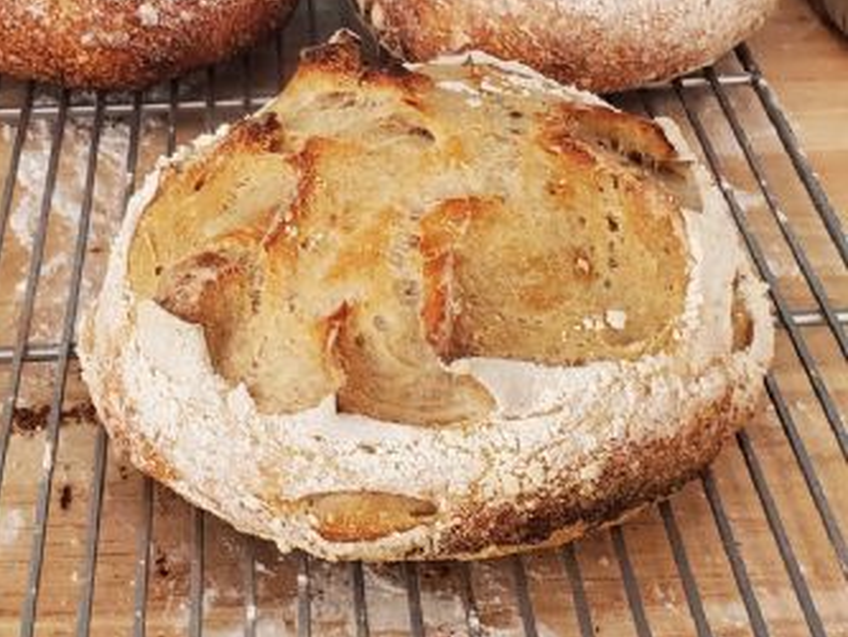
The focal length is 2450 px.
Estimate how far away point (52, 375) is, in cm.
88.2
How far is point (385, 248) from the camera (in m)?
0.81
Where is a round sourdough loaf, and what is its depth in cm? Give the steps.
Position in the image: (426, 312)
Opposite edges: (85, 327), (767, 307)
Size in pixels = √((767 − 85)² + (327 − 307)²) = 682 px
Actual size ≈ 22.5 cm
Depth = focal length × actual size ÷ size in pixels = 2450 × 22.5 ÷ 682 = 80.8 cm
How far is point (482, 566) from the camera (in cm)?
81.2
